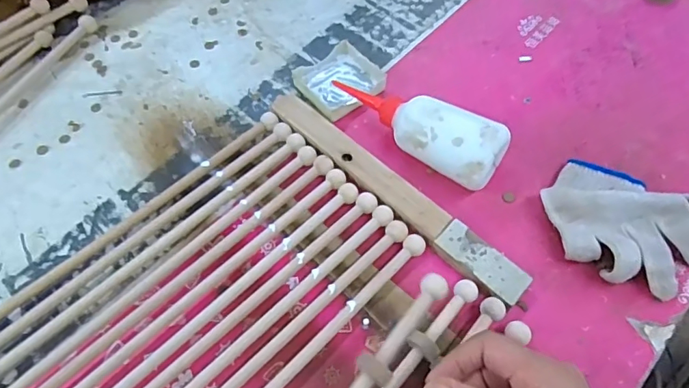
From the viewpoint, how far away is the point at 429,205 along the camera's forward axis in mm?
429

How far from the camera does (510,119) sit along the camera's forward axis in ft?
1.640

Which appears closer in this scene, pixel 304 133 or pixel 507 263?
pixel 507 263

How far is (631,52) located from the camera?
533mm

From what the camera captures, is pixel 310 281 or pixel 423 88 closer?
pixel 310 281

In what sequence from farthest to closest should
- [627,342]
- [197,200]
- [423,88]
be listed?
[423,88]
[197,200]
[627,342]

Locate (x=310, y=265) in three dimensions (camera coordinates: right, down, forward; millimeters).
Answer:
(-29, 62, 423)

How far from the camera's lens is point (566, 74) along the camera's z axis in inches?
20.62

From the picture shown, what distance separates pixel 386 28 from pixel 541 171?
0.241 meters

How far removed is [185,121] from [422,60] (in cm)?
26.3

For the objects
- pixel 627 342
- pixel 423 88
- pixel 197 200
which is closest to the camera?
pixel 627 342

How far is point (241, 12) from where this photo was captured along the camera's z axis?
1.899ft

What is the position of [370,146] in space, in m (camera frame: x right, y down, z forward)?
(0.026, -0.047, 0.485)

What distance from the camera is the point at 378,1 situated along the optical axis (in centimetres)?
58.3

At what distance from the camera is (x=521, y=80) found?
20.49 inches

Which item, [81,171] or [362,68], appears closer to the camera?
[81,171]

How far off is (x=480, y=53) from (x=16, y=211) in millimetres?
499

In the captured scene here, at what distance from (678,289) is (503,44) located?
30.2 cm

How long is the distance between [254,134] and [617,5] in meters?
0.447

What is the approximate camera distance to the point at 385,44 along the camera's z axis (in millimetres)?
551

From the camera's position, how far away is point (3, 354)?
0.390 meters

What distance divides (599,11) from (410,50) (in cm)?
22.9

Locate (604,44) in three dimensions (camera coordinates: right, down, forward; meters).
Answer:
(0.290, -0.167, 0.541)
